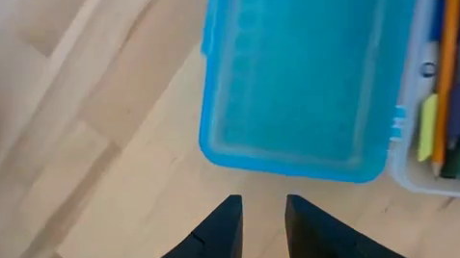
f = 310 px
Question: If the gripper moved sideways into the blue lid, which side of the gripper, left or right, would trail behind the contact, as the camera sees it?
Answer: Left

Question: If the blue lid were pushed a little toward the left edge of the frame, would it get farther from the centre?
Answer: No

